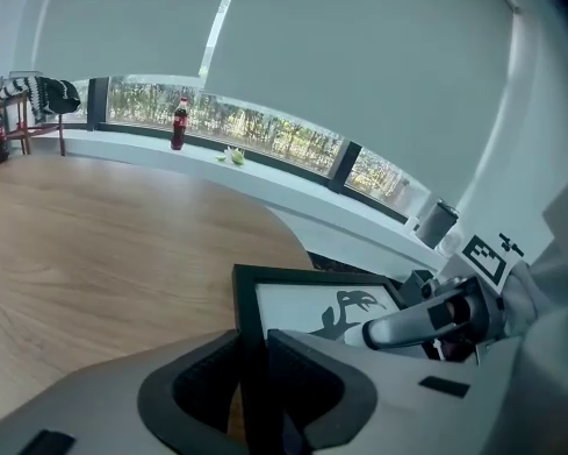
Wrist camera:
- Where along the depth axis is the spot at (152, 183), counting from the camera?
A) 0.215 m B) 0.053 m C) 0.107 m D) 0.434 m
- A) 0.215 m
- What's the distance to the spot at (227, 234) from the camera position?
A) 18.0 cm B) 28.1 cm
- A) 18.0 cm
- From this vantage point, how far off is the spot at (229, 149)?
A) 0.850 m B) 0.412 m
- A) 0.850 m
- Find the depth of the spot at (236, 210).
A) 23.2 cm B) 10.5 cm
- A) 23.2 cm
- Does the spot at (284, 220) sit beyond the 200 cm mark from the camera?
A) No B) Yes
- A) No
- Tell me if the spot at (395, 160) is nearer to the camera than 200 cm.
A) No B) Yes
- B) Yes
